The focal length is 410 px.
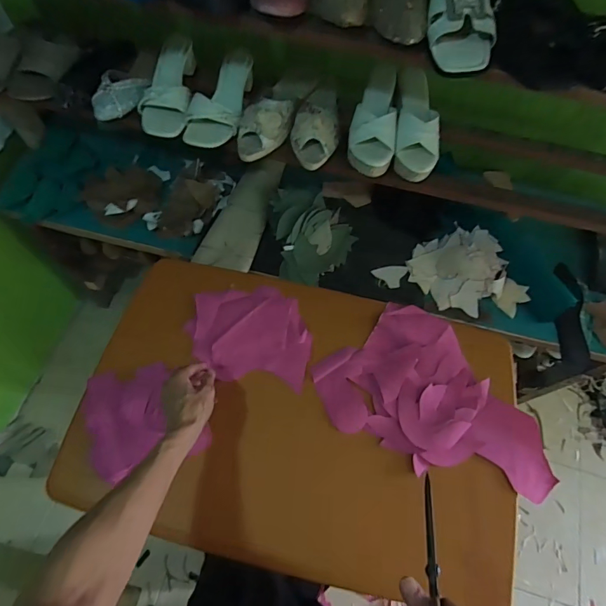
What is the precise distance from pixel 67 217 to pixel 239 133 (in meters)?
0.504

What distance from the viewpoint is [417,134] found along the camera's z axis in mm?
723

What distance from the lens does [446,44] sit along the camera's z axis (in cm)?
55.7

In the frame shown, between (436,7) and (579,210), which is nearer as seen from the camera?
(436,7)

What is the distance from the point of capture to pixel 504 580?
0.622 m

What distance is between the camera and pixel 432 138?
0.738m

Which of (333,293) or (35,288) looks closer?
(333,293)

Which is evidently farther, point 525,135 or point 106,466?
point 525,135

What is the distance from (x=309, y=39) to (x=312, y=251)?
0.434 m

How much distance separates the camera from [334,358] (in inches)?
29.68

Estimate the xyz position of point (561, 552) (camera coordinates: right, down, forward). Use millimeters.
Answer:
(785, 758, 1250)

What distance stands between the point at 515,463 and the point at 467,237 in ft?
1.612

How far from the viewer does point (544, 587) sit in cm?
121.6

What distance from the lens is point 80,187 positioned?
1.017 metres

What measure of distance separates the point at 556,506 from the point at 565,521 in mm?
49

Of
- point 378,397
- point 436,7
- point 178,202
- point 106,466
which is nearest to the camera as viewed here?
point 436,7

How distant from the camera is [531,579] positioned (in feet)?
4.022

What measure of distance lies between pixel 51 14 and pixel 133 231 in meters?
0.457

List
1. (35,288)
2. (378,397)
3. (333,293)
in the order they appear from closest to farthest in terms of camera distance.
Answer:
(378,397) → (333,293) → (35,288)

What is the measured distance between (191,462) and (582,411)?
1405 millimetres

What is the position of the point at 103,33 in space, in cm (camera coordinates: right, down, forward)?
(-42.7, -57.4, 88.0)

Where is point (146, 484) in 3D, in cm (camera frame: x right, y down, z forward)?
(-16.9, 19.6, 44.5)

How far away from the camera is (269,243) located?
930 millimetres
